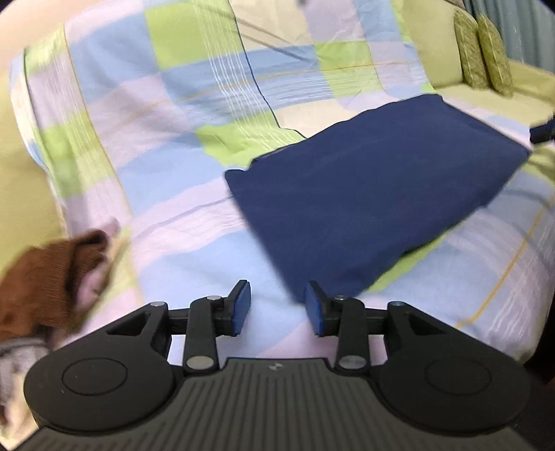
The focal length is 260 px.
**Question:** Can you see whether the spot at pixel <468, 105> or the spot at pixel <234, 328> is farther from the camera?
**Answer:** the spot at pixel <468, 105>

**Question:** How far from the camera would you say the spot at pixel <317, 126> is?
**Answer:** 49.2 cm

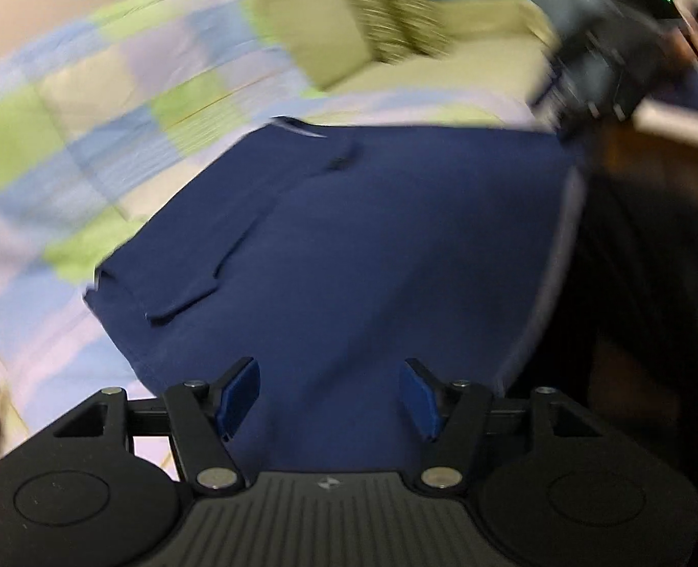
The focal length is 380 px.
**Question:** Can you see whether the spot at pixel <308, 79> or the spot at pixel <186, 277> is farther from the camera?
**Answer:** the spot at pixel <308, 79>

**Question:** How far from the camera would you say the spot at pixel <190, 292> is?
**Answer:** 33.8 cm

